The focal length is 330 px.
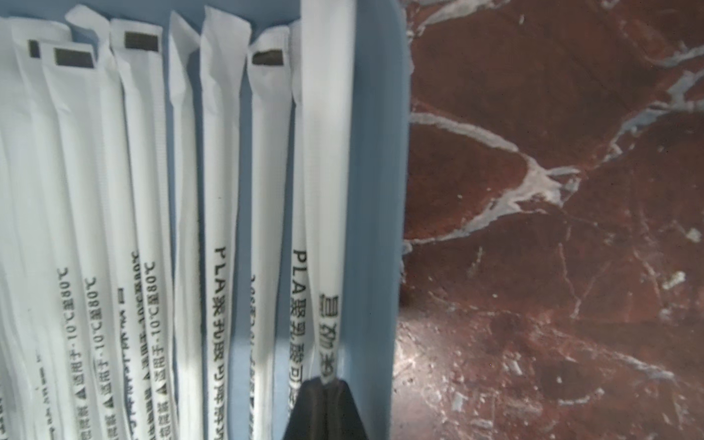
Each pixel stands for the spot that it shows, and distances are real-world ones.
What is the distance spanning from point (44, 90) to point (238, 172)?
2.51 inches

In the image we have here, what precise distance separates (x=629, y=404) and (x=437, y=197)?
0.099 m

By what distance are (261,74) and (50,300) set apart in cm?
10.1

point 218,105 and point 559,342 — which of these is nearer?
point 218,105

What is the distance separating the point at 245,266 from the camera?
111 mm

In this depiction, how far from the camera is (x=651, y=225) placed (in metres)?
0.121

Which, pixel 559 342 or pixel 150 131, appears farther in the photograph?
pixel 559 342

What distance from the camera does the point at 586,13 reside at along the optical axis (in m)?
0.109

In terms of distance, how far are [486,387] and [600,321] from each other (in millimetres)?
45

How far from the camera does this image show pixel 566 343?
0.128 metres

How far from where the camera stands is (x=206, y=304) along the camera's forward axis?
11.3cm

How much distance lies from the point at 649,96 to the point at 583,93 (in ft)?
0.066

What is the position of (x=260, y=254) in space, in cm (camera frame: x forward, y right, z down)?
(10.9, -3.1, 1.0)

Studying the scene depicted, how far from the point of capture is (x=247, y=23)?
0.095 m

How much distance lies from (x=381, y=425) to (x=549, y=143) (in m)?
0.102

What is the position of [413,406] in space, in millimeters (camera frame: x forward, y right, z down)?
(130, 22, 65)

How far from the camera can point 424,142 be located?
0.374ft

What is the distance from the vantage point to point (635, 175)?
0.388ft

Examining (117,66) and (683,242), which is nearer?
(117,66)

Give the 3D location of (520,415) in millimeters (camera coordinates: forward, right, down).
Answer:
(132, 61, 67)

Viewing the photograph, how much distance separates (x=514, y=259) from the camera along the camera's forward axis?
0.122 meters
